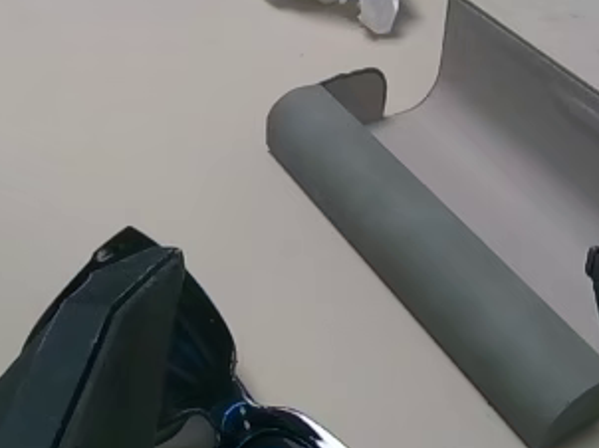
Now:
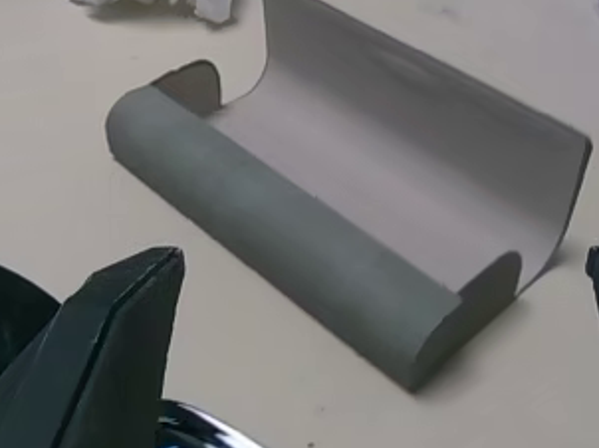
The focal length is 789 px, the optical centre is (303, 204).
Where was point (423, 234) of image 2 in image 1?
[574, 291]
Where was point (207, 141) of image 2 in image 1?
[366, 151]
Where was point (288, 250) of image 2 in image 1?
[436, 280]
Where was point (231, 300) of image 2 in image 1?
[365, 318]
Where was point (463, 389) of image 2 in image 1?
out of view
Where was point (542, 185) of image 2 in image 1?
out of view
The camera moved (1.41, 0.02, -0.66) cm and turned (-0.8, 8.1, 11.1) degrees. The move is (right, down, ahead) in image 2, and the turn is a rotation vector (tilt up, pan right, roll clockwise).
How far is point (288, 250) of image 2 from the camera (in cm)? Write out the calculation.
Match in image 1: (436, 280)
Lens distortion: small
Without the rotation = (436, 280) rotated by (0.8, -8.1, -11.1) degrees = (335, 252)
Shift in x = 335 − 288 = 47 px
Pixels from centre = 335 − 303 = 32 px
Depth = (focal length × move right − pixels from centre × move ahead) / shift = (789 × 1.41 − 32 × (-0.66)) / 47 = (1112.49 − (-21.12)) / 47 = 1133.61 / 47 = 24.1 cm
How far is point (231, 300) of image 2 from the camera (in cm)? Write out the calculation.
Match in image 1: (365, 318)
Lens distortion: small
Without the rotation = (365, 318) rotated by (0.8, -8.1, -11.1) degrees = (274, 303)
Shift in x = 274 − 231 = 43 px
Pixels from centre = 274 − 303 = -29 px
Depth = (focal length × move right − pixels from centre × move ahead) / shift = (789 × 1.41 − (-29) × (-0.66)) / 43 = (1112.49 − 19.14) / 43 = 1093.35 / 43 = 25.4 cm
